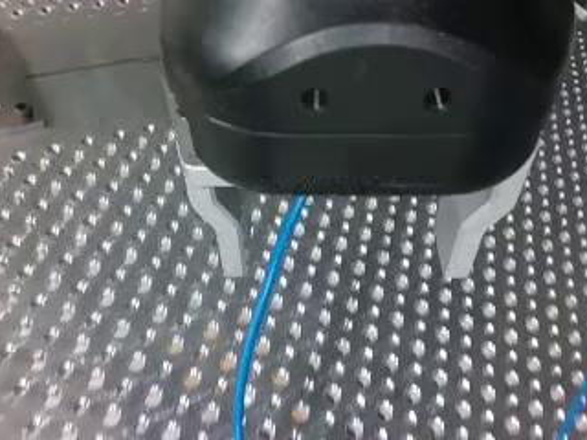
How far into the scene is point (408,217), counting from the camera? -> roughly 375 millimeters
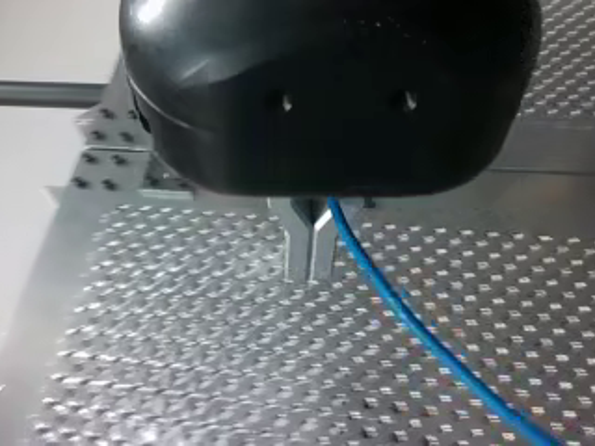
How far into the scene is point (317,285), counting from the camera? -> roughly 452 millimeters
